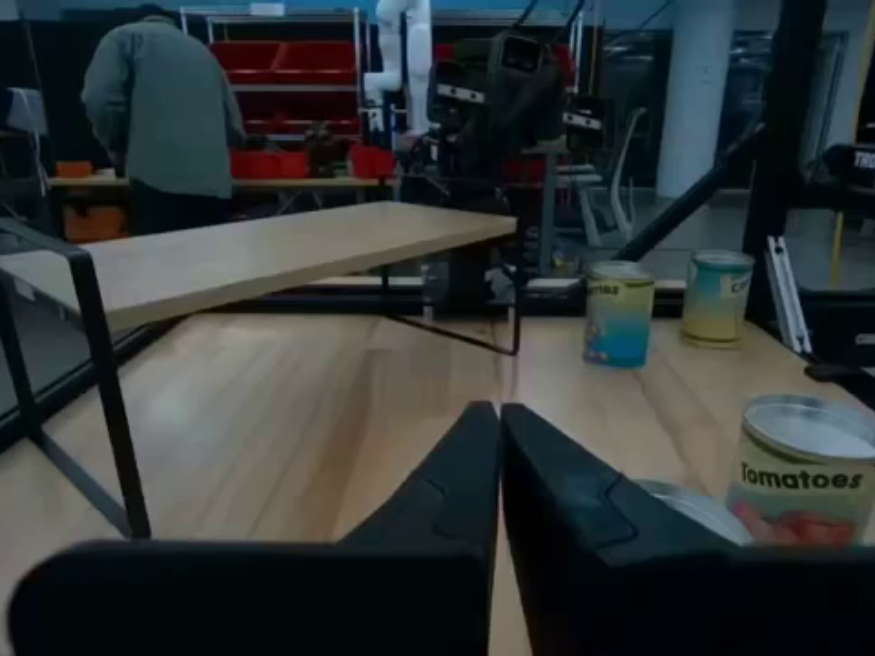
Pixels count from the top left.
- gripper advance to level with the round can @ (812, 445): 0.160 metres.
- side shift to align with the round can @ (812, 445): 0.168 metres right.
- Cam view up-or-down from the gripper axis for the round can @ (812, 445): Down.
